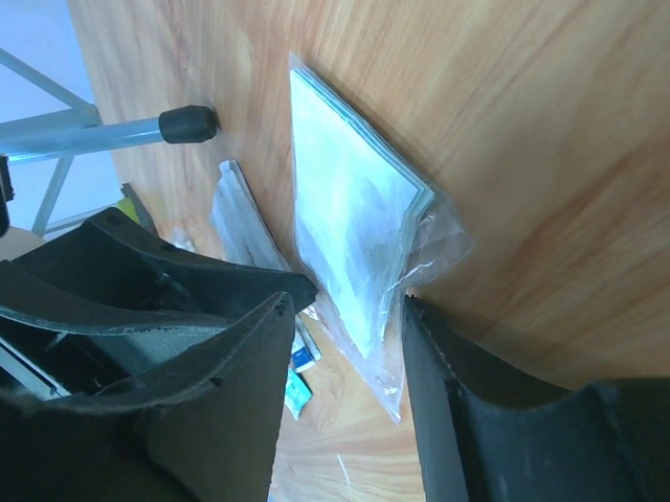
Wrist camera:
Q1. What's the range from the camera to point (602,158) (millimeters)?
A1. 75 millimeters

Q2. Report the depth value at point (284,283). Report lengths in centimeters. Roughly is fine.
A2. 20 centimeters

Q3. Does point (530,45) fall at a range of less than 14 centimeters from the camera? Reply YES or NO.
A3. YES

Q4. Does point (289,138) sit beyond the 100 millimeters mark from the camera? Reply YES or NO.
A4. YES

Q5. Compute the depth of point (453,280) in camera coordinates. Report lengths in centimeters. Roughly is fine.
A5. 12 centimeters

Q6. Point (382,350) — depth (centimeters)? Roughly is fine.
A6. 18 centimeters

